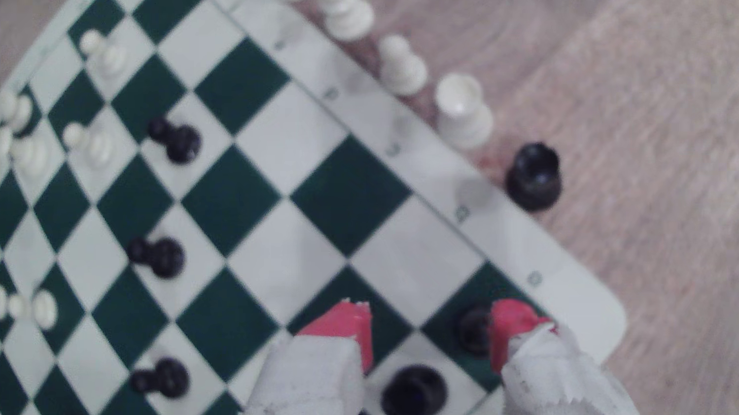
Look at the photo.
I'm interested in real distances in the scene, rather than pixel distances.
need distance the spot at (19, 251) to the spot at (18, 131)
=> 72 mm.
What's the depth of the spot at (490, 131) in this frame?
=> 229 mm.
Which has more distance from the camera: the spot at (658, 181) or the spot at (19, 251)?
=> The spot at (19, 251).
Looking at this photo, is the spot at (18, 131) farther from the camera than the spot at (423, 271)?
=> Yes.
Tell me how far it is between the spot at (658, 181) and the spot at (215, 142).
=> 186 mm.
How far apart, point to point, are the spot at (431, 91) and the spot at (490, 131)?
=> 31 mm.
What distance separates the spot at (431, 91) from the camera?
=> 242 mm.
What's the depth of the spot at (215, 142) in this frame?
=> 258 mm.
